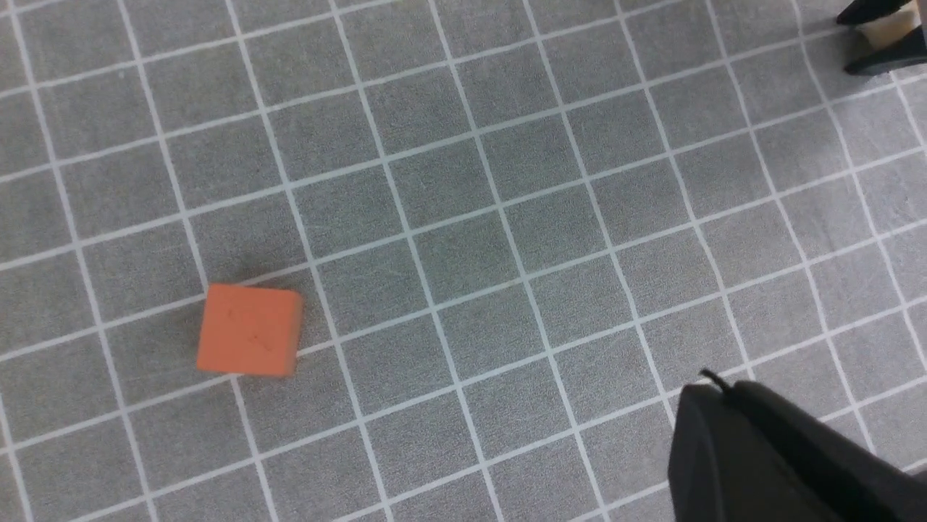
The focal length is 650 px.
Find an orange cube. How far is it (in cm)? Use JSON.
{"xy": [252, 316], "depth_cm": 27.1}
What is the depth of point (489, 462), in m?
0.312
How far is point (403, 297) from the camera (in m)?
0.317
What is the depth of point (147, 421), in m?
0.291
